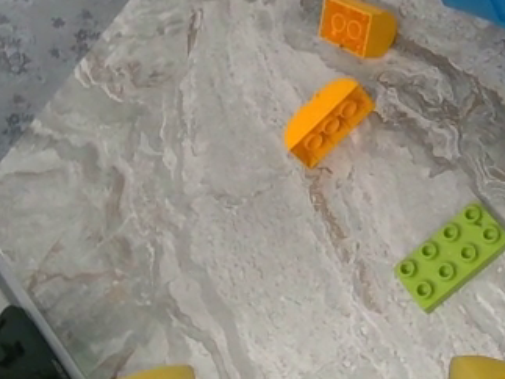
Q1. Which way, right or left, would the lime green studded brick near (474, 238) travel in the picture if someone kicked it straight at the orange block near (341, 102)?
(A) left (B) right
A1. A

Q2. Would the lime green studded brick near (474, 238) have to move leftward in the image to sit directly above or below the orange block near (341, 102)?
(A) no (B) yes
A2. B

